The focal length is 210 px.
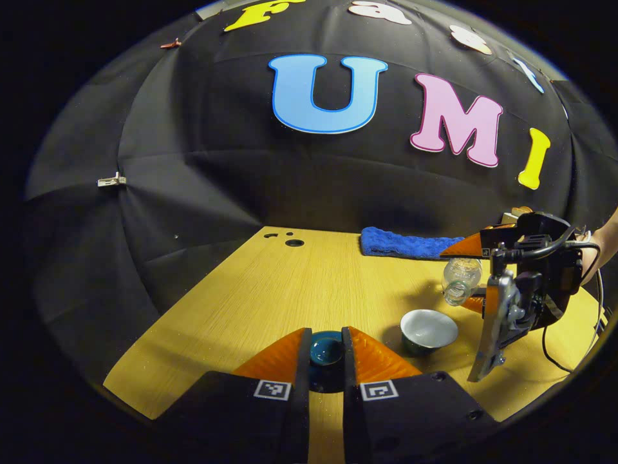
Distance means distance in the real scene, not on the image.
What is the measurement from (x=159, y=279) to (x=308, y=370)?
0.67 meters

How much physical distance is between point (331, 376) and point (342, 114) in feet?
1.97

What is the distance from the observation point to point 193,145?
1.758 feet

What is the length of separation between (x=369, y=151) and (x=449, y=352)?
56.9 cm

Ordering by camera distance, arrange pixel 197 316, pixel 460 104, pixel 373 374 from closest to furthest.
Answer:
pixel 373 374, pixel 197 316, pixel 460 104

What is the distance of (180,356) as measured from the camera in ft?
0.56

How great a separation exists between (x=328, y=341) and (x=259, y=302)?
234mm

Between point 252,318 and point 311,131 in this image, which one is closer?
point 252,318

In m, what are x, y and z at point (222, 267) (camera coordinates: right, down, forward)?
(-0.199, 0.091, 0.431)

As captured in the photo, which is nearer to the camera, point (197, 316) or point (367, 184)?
point (197, 316)

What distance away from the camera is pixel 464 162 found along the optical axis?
490 mm

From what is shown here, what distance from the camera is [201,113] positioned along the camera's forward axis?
0.48 meters

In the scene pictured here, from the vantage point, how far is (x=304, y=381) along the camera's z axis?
70mm

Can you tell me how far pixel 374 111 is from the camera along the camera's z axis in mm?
454

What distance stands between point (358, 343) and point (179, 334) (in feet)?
0.83

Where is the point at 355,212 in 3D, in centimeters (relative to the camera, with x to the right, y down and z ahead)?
(14.9, -7.2, 63.9)

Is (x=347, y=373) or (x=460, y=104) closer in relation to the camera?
(x=347, y=373)

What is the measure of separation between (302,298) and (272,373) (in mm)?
273

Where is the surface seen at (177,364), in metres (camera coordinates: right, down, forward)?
(-0.166, 0.181, 0.158)

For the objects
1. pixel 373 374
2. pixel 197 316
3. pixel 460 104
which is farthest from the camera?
pixel 460 104

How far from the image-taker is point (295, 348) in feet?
0.34

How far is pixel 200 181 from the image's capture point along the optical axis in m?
0.59

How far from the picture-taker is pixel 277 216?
0.68m
